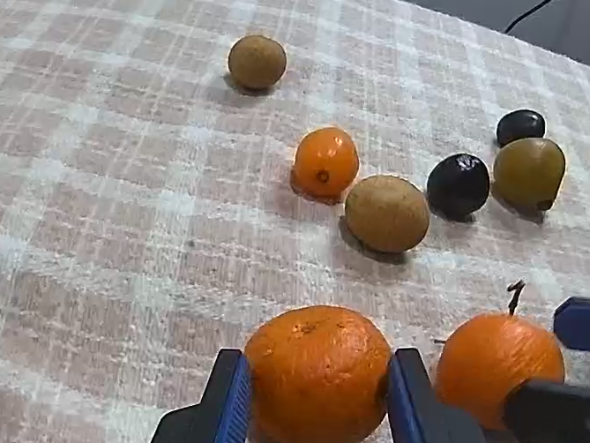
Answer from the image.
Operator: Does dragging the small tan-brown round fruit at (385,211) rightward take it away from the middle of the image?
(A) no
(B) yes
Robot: (B)
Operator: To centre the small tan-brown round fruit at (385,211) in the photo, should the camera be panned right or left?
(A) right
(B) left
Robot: (A)
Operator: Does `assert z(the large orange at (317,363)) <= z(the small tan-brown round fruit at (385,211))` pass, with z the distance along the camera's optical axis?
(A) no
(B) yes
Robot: (B)
